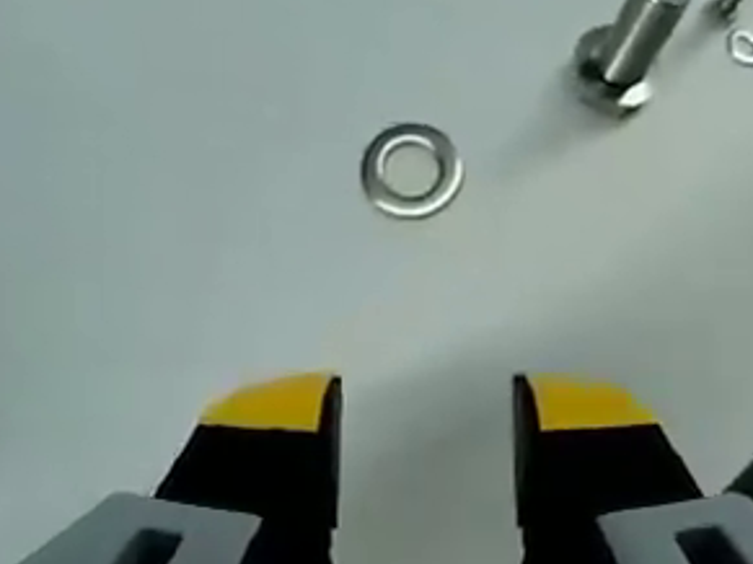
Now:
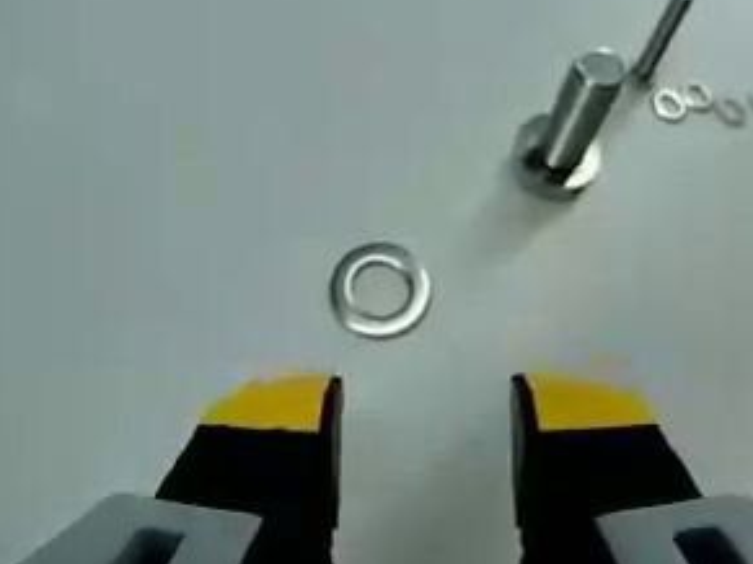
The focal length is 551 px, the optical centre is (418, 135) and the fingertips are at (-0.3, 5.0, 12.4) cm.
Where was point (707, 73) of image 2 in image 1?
out of view
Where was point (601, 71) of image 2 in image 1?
out of view
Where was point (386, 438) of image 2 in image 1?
[395, 319]
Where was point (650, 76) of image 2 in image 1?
[730, 12]
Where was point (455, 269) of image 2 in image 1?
[492, 161]
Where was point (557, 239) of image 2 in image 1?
[604, 153]
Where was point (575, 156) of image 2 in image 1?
[634, 74]
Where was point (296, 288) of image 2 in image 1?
[331, 157]
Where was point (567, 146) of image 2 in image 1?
[626, 62]
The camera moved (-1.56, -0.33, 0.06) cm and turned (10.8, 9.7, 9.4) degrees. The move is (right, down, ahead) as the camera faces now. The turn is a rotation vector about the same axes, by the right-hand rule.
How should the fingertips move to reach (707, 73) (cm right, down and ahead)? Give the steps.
Same point in image 1: out of view, so can't triangulate
Depth by eye ≈ 27.1 cm
Right of the camera ≈ 15.8 cm
Down from the camera ≈ -3.4 cm
From the fingertips = (right, down, depth) - fingertips = (15.8, -3.4, 27.1) - (-0.3, 5.0, 12.4) = (16.1, -8.4, 14.7) cm
Between the fingers? no
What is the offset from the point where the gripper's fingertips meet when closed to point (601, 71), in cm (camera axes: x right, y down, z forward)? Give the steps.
Same point in image 1: out of view, so can't triangulate
Depth by eye ≈ 17.5 cm
Right of the camera ≈ 6.1 cm
Down from the camera ≈ -2.1 cm
From the fingertips = (right, down, depth) - fingertips = (6.1, -2.1, 17.5) - (-0.3, 5.0, 12.4) = (6.4, -7.1, 5.1) cm
Between the fingers? no
